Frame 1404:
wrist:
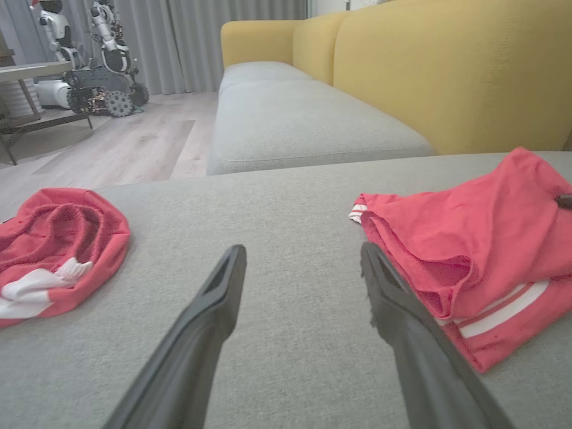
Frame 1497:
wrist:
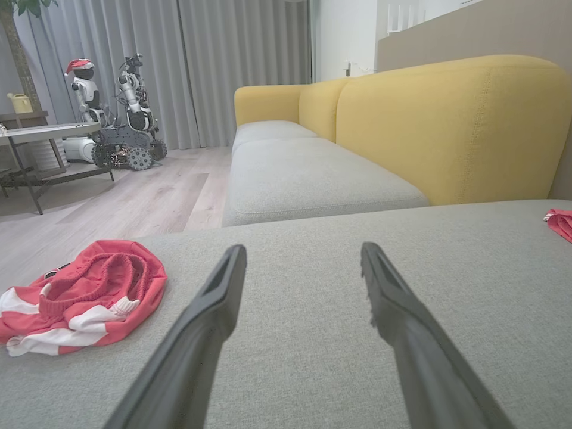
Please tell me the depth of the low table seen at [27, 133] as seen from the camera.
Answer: 166.2 centimetres
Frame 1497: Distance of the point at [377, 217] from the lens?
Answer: 54.2 centimetres
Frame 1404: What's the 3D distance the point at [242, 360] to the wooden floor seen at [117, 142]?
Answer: 208.5 centimetres
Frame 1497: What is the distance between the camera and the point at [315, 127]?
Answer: 215.7 centimetres
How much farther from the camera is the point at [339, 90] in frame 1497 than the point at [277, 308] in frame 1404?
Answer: 148.3 centimetres
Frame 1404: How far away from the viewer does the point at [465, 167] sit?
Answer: 45.2 centimetres
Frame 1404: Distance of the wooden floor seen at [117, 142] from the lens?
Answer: 191.6 centimetres
